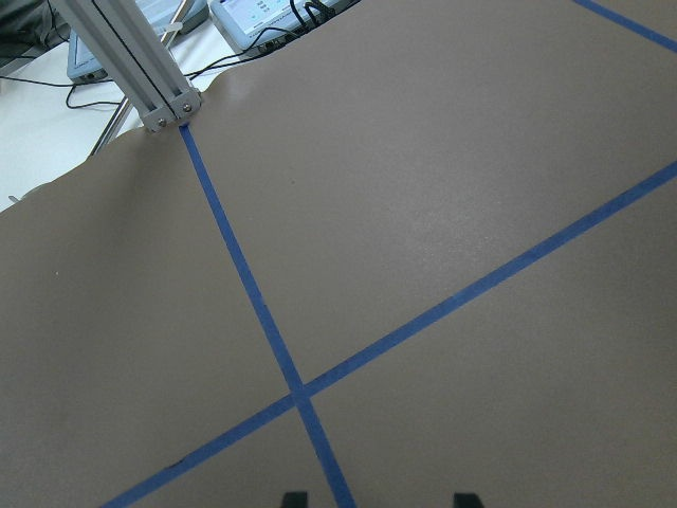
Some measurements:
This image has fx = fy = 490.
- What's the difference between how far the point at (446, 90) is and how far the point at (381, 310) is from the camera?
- 10.7 cm.
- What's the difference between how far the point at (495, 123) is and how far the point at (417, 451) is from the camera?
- 12.4 cm.
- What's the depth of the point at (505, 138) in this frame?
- 40.0 cm.
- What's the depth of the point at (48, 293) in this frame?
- 46.8 cm.
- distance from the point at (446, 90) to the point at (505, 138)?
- 8.6 cm.
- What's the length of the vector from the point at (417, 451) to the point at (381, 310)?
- 9.8 cm.
